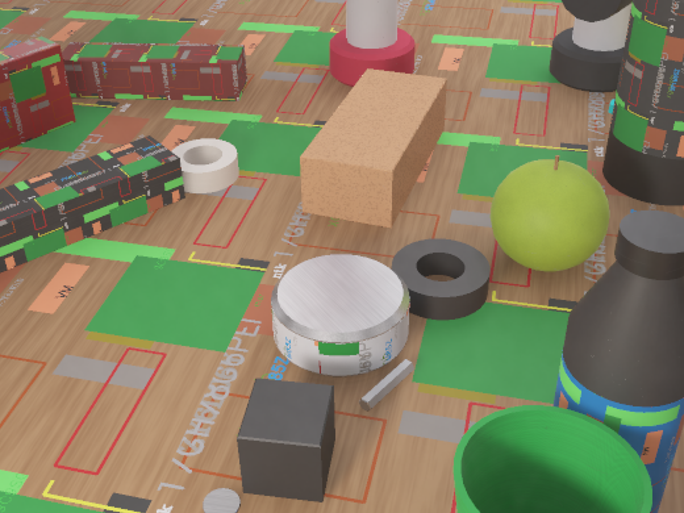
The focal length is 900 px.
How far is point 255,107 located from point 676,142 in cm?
37.0

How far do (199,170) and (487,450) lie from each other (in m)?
0.388

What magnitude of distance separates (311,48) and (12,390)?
53.0cm

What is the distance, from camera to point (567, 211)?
0.574 metres

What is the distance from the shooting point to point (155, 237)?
0.660 meters

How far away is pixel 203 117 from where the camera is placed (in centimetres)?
81.4

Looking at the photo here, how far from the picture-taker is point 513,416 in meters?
0.387

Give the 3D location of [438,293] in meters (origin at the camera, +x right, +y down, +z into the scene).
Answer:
(0.061, 0.024, 0.572)

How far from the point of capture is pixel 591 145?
2.497 feet

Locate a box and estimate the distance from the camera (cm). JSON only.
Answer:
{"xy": [374, 147], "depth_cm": 66.3}

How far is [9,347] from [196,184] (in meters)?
0.206

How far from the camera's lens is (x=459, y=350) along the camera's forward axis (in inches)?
21.93

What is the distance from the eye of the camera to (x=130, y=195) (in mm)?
668

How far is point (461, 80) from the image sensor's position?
0.867 metres

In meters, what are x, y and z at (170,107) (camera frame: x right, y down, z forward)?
(-0.161, -0.140, 0.833)
